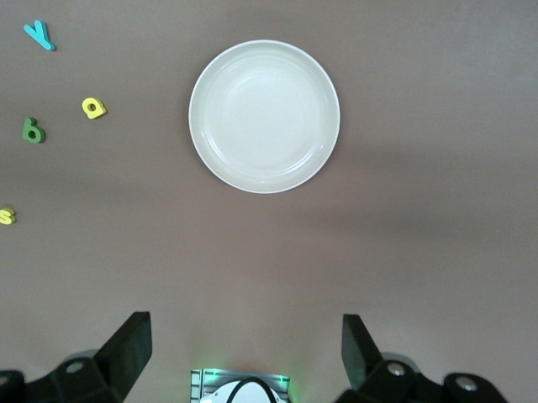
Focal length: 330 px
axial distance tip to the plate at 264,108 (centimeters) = 29.5
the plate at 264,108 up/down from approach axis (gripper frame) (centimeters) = 15.4 up
